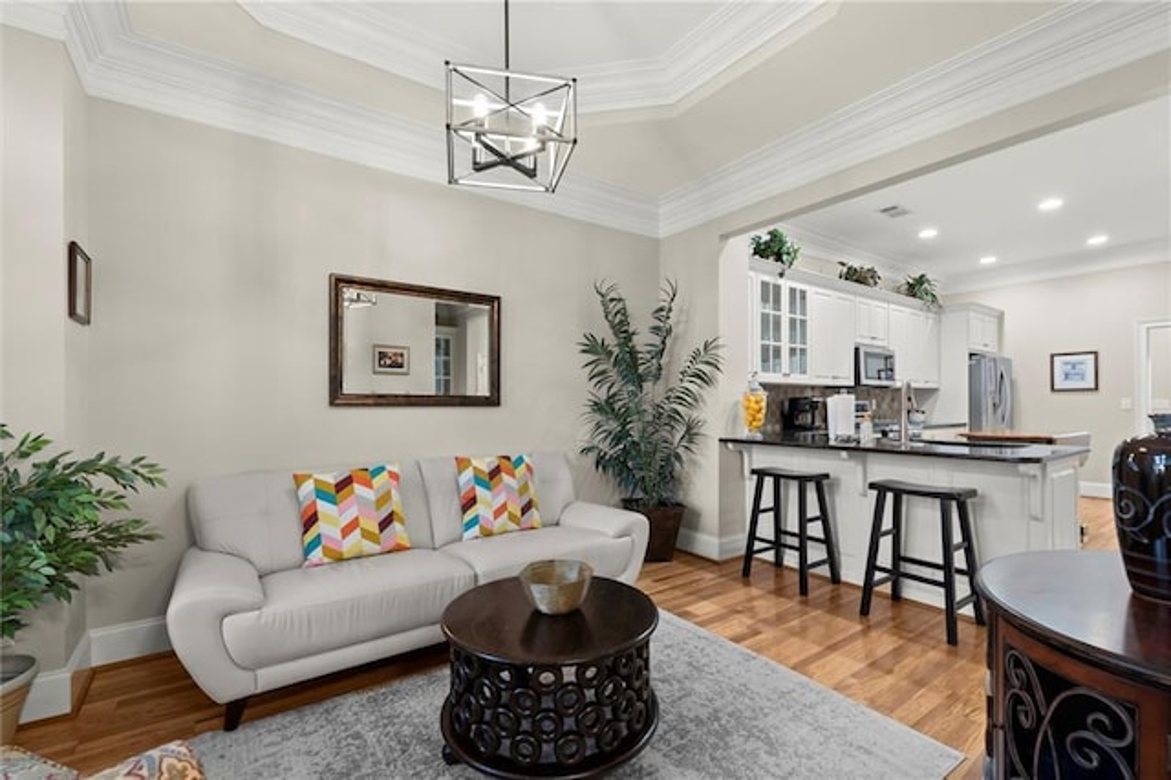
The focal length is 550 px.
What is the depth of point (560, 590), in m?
1.938
